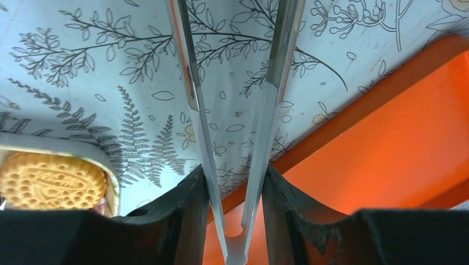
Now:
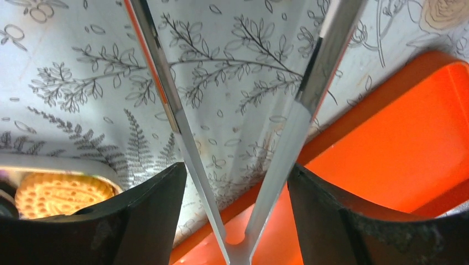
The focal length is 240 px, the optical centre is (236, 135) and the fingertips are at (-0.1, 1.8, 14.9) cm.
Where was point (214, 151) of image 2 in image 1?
[214, 137]
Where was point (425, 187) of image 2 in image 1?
[429, 184]
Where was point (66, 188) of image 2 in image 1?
[52, 171]
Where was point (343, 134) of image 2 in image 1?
[350, 125]
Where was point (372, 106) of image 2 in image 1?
[382, 94]
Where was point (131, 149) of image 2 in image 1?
[126, 131]
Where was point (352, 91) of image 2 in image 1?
[364, 76]
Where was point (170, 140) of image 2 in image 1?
[167, 123]
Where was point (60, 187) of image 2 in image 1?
[46, 170]
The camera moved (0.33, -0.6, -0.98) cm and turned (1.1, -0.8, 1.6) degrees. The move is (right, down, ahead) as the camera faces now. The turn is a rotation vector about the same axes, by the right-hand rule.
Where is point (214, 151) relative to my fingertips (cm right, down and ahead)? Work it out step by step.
Same point in image 1: (214, 137)
Lens distortion: small
Without the rotation = (214, 137) rotated by (-1.1, 0.8, -1.6) degrees = (217, 142)
Shift in y = 142 - 151 = -9 px, too small to triangulate
Estimated depth ~ 15.5 cm
Right of the camera = (x - centre x) * depth / focal length = (214 - 236) * 15.5 / 240 = -1.4 cm
Down from the camera = (y - centre y) * depth / focal length = (151 - 135) * 15.5 / 240 = 1.0 cm
Offset = (right, down, depth) - fingertips = (-1.4, 1.0, 15.5) - (-0.1, 1.8, 14.9) = (-1.3, -0.8, 0.6) cm
Between the fingers? maybe
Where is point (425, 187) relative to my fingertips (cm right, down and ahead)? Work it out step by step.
Same point in image 1: (429, 184)
Lens distortion: small
Without the rotation = (429, 184) rotated by (-1.1, 0.8, -1.6) degrees = (437, 184)
Shift in x = 437 - 425 = 12 px
Pixels from centre = 437 - 236 = 201 px
Depth = (focal length * move right - pixels from centre * move ahead) / shift = (240 * 0.33 - 201 * (-0.98)) / 12 = (79.2 - (-196.98)) / 12 = 276.18 / 12 = 23.0 cm
Right of the camera ~ 18.3 cm
Down from the camera ~ 5.1 cm
Offset = (right, down, depth) - fingertips = (18.3, 5.1, 23.0) - (-0.1, 1.8, 14.9) = (18.4, 3.3, 8.1) cm
Between the fingers? no
